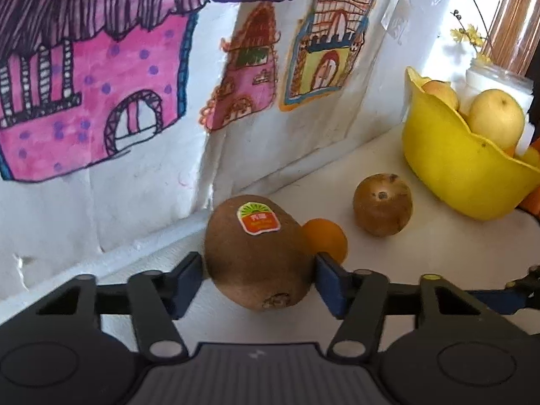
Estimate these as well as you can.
The physical width of the brown kiwi at 260,272 comes out to 2 inches.
Between the small orange at 323,233 and the brown kiwi at 260,272, the lens is nearest to the brown kiwi.
The distance from the camera to the yellow bowl is 10 inches.
